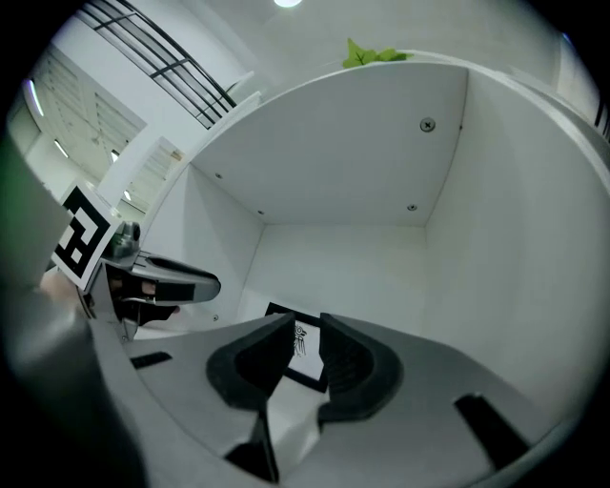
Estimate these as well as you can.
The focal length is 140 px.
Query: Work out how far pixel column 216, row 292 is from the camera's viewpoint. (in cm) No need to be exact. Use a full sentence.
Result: The range from the camera to pixel column 216, row 292 is 15 cm.
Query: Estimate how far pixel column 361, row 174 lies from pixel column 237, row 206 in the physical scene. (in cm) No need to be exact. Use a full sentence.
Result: The actual distance between pixel column 237, row 206 and pixel column 361, row 174 is close to 28 cm.
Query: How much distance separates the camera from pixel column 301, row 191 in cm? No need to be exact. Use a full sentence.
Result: The range from the camera to pixel column 301, row 191 is 23 cm.
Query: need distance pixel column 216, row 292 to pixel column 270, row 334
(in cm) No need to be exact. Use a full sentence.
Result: The distance separating pixel column 216, row 292 and pixel column 270, row 334 is roughly 12 cm.
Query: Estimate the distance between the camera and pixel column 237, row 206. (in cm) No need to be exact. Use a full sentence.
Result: The camera's distance to pixel column 237, row 206 comes out to 32 cm.
